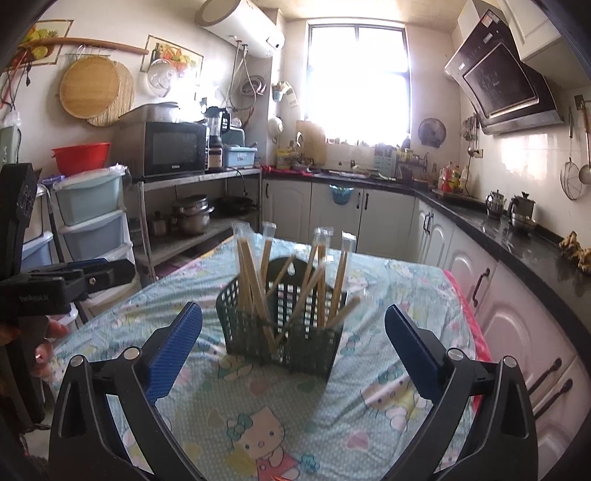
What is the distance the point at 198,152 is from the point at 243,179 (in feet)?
2.701

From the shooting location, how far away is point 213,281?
1.781 ft

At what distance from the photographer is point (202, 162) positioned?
3.597 feet

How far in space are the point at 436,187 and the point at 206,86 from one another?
2160mm

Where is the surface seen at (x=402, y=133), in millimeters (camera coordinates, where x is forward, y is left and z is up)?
(1904, -1090, 1108)

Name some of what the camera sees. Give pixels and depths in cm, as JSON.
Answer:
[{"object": "microwave", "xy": [174, 148], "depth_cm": 90.8}, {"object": "dark green slotted utensil basket", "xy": [283, 348], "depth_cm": 30.0}]

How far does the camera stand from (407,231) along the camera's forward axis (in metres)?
1.614

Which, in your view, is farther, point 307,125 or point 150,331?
point 307,125

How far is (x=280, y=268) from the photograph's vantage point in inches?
12.98

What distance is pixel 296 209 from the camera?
1843 mm

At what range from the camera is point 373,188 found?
159.5 cm

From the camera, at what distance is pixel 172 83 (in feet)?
3.258

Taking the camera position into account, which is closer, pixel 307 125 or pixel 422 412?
pixel 422 412

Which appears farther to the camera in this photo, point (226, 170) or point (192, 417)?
point (226, 170)

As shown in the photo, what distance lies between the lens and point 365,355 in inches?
13.34

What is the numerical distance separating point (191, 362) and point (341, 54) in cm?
281.3

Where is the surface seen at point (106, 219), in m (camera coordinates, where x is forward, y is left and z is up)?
(0.655, 0.729, 0.090)

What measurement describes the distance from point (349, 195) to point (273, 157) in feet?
3.206
